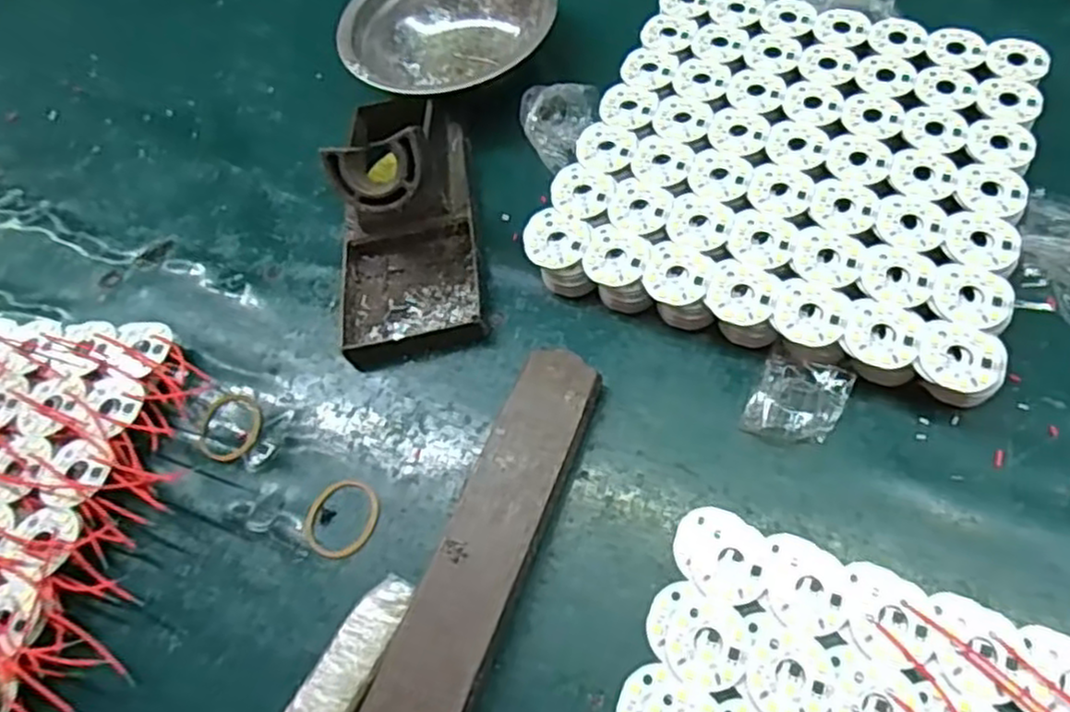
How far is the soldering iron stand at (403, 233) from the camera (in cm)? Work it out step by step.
Opposite edges: (389, 99), (417, 354)
Actual span ≈ 13.0 cm
Span in pixels = √((417 - 389)² + (354 - 99)²) = 257 px
Focal length ≈ 730 px
Depth = focal length · actual span / span in pixels = 730 · 13.0 / 257 = 36.9 cm
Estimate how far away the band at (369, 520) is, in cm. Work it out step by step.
Opposite edges: (342, 480), (342, 559)
Actual span ≈ 3.4 cm
Span in pixels = 559 - 480 = 79 px
Depth = focal length · actual span / span in pixels = 730 · 3.4 / 79 = 31.4 cm
